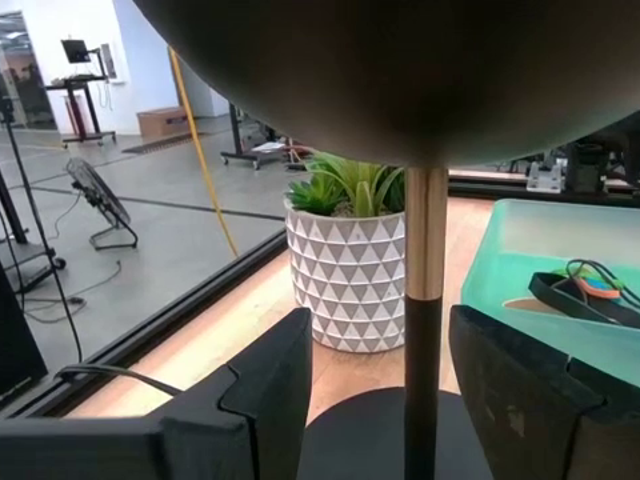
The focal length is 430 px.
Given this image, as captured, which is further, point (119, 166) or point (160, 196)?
point (119, 166)

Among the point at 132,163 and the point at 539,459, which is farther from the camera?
the point at 132,163

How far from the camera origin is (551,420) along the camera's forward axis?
0.203 ft

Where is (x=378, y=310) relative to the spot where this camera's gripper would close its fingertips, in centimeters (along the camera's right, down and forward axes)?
(3.5, 3.9, 25.7)

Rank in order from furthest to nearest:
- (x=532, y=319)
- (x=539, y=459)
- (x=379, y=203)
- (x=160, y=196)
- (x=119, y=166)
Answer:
(x=119, y=166) > (x=160, y=196) > (x=379, y=203) > (x=532, y=319) > (x=539, y=459)

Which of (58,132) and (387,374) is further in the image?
(58,132)

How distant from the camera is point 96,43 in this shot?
200.63 inches

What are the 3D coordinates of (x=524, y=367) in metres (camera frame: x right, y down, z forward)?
(0.034, 0.021, 0.070)

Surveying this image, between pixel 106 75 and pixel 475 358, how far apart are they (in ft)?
18.948

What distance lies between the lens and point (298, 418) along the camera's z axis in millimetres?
84

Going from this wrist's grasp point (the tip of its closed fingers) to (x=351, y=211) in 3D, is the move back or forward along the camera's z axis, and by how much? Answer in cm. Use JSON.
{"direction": "forward", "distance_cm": 25.5}

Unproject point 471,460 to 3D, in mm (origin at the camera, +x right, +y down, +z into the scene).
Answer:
(86, 126, 240)

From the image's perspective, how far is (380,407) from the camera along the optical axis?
0.936 ft

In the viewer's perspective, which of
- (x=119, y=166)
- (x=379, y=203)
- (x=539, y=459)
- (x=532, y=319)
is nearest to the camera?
(x=539, y=459)

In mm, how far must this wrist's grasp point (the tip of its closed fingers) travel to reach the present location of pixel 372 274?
246

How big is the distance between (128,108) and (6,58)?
1.252m

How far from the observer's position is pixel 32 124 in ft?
16.495

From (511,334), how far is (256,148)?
4.529 metres

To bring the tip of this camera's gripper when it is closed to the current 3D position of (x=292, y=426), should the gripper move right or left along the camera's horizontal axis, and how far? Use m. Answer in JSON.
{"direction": "left", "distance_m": 0.020}

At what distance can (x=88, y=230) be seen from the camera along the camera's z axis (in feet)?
9.957

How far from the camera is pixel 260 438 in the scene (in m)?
0.061

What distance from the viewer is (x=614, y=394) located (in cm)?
6.0

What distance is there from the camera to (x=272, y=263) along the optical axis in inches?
23.43

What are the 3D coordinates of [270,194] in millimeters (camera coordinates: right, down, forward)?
(-395, -368, 3487)

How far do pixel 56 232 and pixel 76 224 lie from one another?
149 mm

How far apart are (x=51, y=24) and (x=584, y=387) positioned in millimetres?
6098

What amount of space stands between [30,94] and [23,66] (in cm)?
28.9
